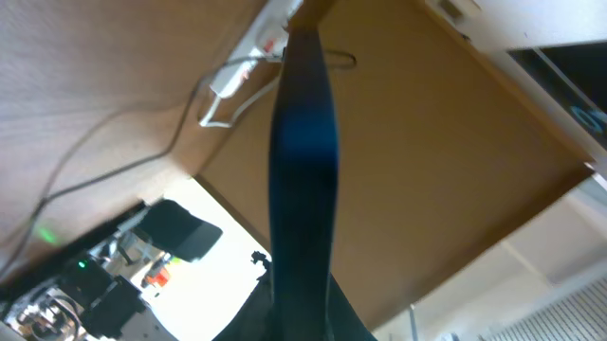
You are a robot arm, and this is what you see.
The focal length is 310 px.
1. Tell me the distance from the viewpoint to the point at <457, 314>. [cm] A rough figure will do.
218 centimetres
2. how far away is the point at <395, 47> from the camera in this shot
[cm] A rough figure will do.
82 centimetres
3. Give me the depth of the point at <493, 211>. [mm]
876 millimetres
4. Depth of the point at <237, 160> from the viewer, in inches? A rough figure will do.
39 inches
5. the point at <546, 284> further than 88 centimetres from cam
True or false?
true
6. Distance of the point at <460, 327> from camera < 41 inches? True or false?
false
